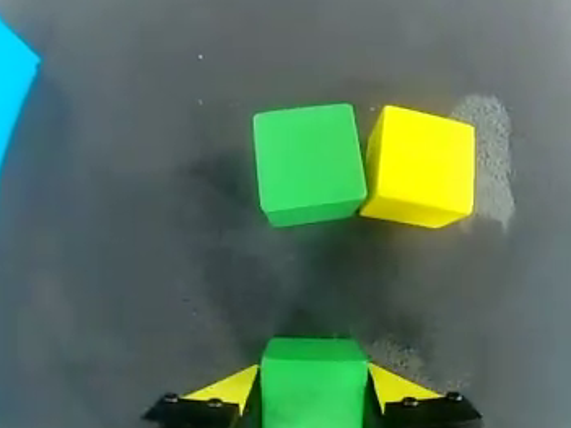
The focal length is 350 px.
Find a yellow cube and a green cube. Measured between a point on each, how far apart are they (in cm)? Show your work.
Yellow cube: pixel (420, 158), depth: about 9.0 cm
Green cube: pixel (308, 150), depth: about 8.7 cm
Gap in the image plane: about 3.0 cm
Depth gap = 9.0 - 8.7 = 0.3 cm
Straight-line distance = sqrt(gap in the image plane^2 + depth gap^2) = sqrt(3.0^2 + 0.3^2) = 3.0 cm
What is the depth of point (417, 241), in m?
0.116
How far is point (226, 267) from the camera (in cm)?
11.3
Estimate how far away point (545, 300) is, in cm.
11.6
